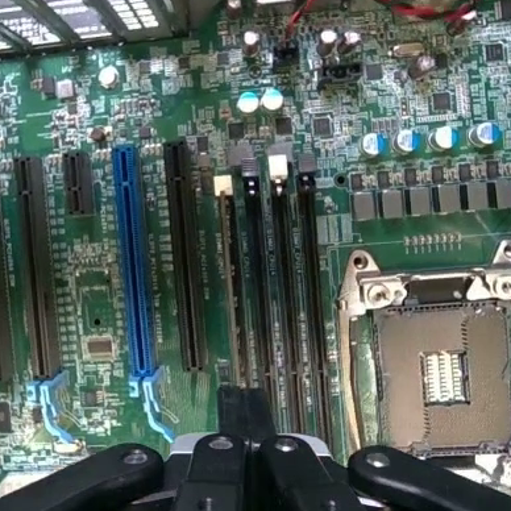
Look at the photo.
Q: how wide the empty processor socket at (441, 365) is?
A: Approx. 4.9 cm
